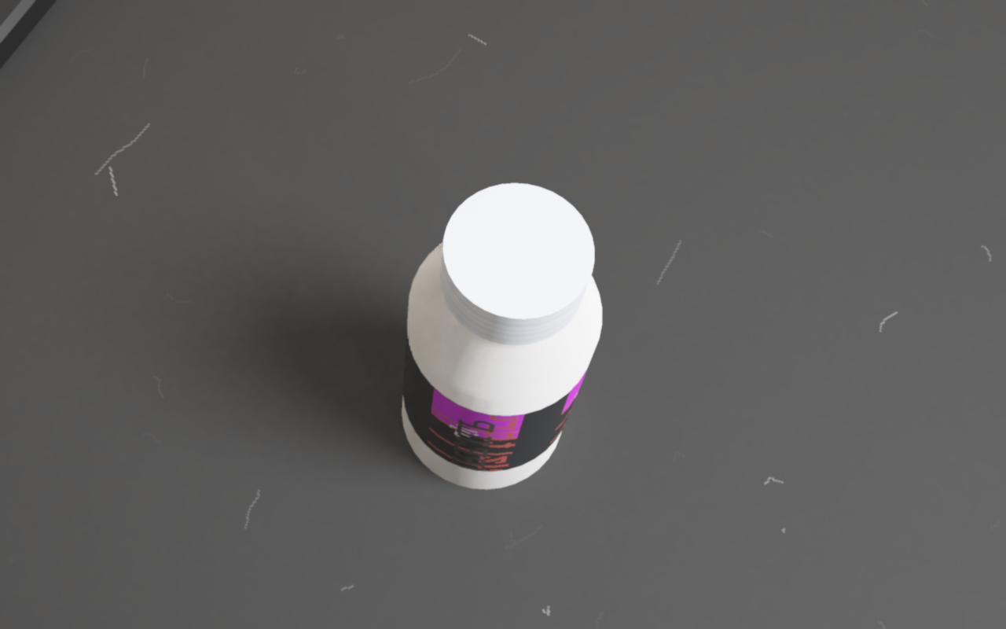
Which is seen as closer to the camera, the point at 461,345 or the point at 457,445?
the point at 461,345

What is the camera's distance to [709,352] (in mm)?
350

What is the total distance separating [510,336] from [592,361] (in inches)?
3.68

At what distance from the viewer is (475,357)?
0.865 feet

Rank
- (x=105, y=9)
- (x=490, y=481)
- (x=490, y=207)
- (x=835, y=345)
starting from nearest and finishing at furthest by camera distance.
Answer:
(x=490, y=207), (x=490, y=481), (x=835, y=345), (x=105, y=9)

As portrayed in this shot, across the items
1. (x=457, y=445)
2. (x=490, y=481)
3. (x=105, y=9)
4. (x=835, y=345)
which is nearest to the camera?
(x=457, y=445)

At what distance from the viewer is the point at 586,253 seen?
25.5 cm

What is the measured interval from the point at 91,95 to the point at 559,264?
0.585 ft

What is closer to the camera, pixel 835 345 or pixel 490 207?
pixel 490 207

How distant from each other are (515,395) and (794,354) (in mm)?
113

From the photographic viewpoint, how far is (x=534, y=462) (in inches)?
12.61

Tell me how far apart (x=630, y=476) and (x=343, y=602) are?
8.0 cm

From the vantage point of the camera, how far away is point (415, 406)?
303 millimetres

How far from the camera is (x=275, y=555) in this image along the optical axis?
31.6 cm

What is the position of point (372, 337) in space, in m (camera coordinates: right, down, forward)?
(-0.035, 0.006, 0.343)

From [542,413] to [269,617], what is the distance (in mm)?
87

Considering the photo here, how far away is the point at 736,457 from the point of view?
1.109 ft

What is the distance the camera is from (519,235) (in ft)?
0.837

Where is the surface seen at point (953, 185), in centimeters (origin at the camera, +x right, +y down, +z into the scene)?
(13.3, -3.8, 38.0)

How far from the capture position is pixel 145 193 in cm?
35.4

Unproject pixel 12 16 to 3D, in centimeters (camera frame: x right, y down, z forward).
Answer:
(-13.7, -8.3, 36.1)

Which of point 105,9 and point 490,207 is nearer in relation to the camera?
point 490,207
